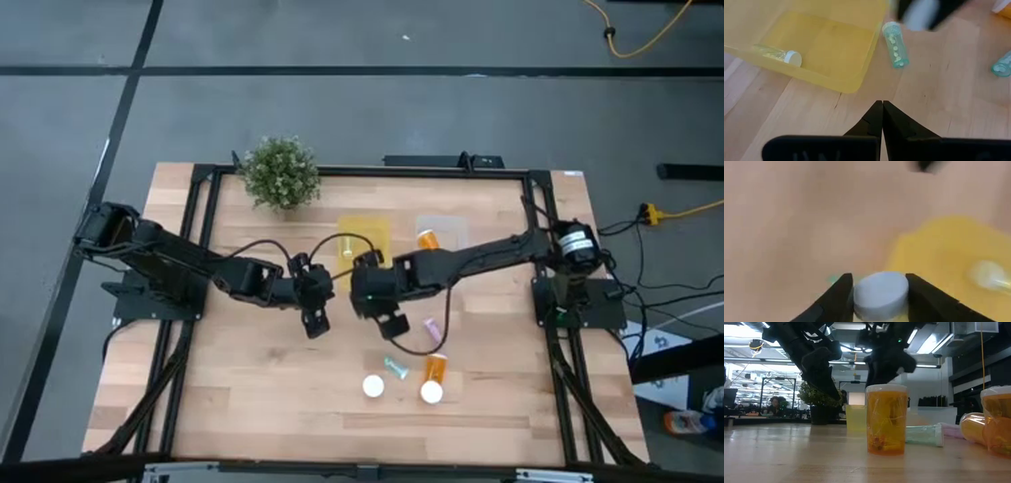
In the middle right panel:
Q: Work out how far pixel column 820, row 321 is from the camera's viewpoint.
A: approximately 6.4 cm
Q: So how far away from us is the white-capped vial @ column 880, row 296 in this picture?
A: approximately 9.1 cm
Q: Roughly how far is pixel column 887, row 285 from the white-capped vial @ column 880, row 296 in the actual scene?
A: approximately 0.7 cm
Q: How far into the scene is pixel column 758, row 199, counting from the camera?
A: approximately 16.9 cm
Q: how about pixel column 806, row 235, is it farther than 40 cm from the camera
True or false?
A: false
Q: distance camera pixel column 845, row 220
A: approximately 19.1 cm
